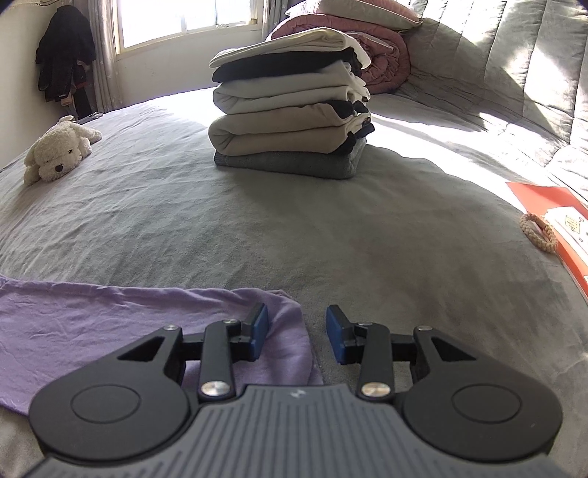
**Question:** Is the point at (277, 185) nearer the camera than the point at (429, 70), or is it the reverse?
**Answer:** The point at (277, 185)

**Question:** Is the point at (458, 65) nearer the camera than the point at (483, 193), or is it the reverse?
**Answer:** The point at (483, 193)

**Question:** Is the point at (154, 150) nearer the camera than the point at (143, 129), or is it the reverse?
**Answer:** The point at (154, 150)

